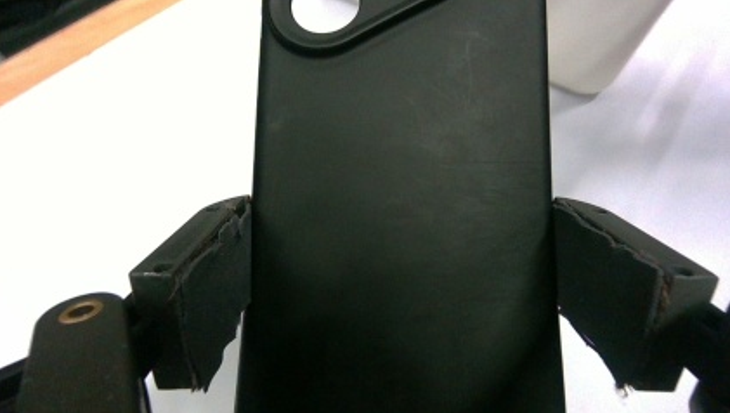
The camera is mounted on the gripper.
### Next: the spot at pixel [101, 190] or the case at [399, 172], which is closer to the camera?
the case at [399, 172]

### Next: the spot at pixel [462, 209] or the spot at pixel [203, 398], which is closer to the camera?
the spot at pixel [462, 209]

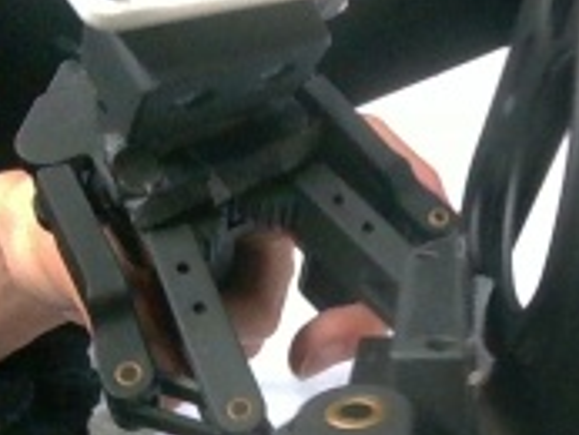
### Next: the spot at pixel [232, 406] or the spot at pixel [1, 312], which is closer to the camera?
the spot at pixel [232, 406]

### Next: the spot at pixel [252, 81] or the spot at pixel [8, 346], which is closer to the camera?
the spot at pixel [252, 81]

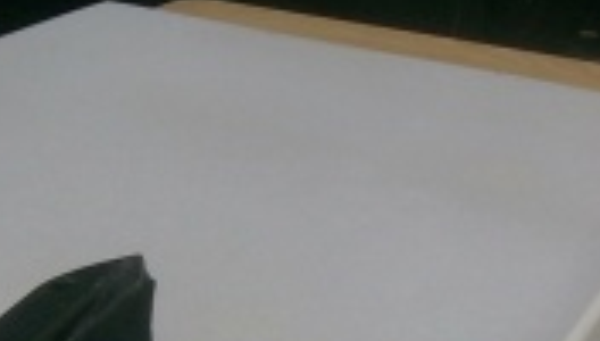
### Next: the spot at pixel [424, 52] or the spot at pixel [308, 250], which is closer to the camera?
the spot at pixel [308, 250]

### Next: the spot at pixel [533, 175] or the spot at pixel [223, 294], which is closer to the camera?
the spot at pixel [223, 294]

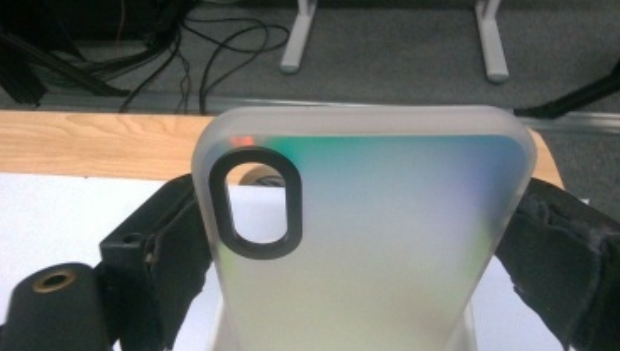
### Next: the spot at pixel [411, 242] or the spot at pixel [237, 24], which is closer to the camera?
the spot at pixel [411, 242]

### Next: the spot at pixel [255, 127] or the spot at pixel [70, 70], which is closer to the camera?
the spot at pixel [255, 127]

